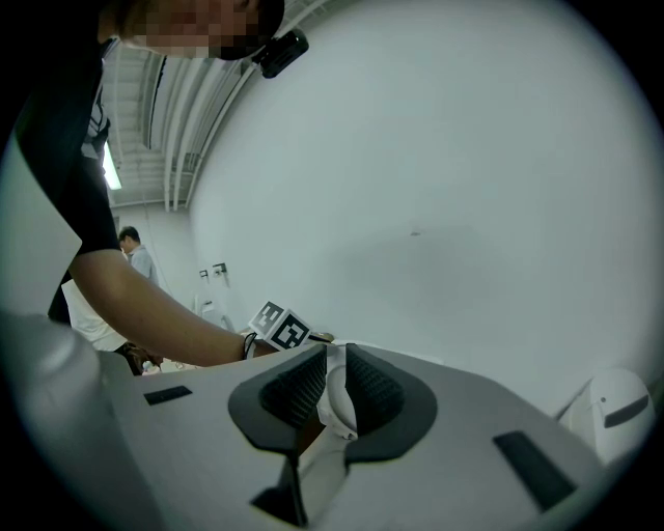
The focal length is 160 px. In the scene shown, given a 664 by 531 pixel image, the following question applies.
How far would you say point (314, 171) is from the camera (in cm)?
58.1

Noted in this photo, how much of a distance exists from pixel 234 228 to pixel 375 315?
1.227 metres

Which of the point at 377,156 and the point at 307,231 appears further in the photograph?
the point at 307,231

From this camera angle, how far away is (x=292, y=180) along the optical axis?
0.667 m

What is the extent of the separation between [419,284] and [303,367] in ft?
1.465

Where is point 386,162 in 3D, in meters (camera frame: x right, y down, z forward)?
(0.159, -0.323, 0.418)

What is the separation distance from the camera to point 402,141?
0.375 meters

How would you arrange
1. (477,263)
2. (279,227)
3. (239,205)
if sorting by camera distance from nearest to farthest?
(477,263) → (279,227) → (239,205)

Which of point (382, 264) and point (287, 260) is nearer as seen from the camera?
point (382, 264)

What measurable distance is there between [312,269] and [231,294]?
1.286m

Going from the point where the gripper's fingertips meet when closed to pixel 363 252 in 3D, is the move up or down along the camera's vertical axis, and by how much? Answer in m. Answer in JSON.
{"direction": "up", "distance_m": 0.102}

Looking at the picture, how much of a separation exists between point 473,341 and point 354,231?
523 mm

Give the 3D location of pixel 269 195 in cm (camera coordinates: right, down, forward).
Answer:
(-36.2, -39.7, 78.8)

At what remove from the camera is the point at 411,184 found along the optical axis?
15.45 inches

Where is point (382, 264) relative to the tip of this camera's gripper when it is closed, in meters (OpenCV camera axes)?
(0.161, -0.060, 0.388)

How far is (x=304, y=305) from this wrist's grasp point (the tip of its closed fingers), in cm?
69.8

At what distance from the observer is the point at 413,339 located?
1.540ft

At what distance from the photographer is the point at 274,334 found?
0.227 metres

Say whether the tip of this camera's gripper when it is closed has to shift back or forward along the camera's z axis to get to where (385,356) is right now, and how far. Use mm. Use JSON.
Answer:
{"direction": "back", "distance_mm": 21}

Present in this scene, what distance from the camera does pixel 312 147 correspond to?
56.4 cm

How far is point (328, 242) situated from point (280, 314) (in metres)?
0.409

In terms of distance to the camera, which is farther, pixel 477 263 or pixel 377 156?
pixel 377 156

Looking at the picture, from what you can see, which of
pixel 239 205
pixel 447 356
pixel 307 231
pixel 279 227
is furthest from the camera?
pixel 239 205

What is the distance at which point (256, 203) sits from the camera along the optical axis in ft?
2.893

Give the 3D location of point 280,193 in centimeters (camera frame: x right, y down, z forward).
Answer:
(-27.3, -37.4, 73.0)

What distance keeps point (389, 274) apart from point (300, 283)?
443 millimetres

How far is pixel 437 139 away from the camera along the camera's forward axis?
31.8cm
